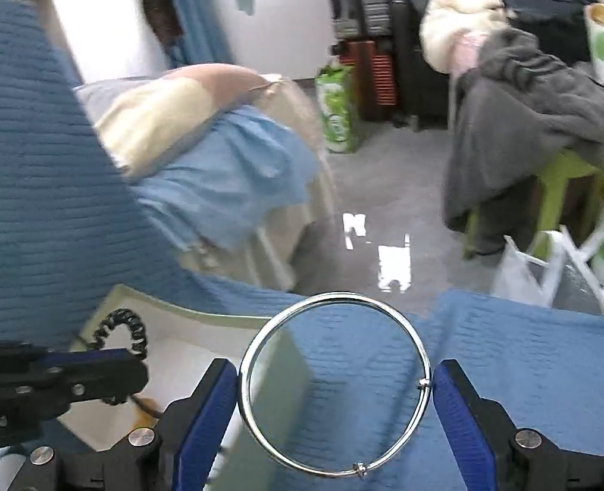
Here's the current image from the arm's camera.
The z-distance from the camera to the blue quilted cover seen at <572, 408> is 10.7 in.
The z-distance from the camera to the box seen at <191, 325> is 14.9 in.
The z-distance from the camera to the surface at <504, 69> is 23.2 in.
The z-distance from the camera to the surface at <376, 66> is 58.0 in.
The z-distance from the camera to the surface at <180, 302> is 20.0 in.
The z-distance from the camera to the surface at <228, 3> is 79.3 in.
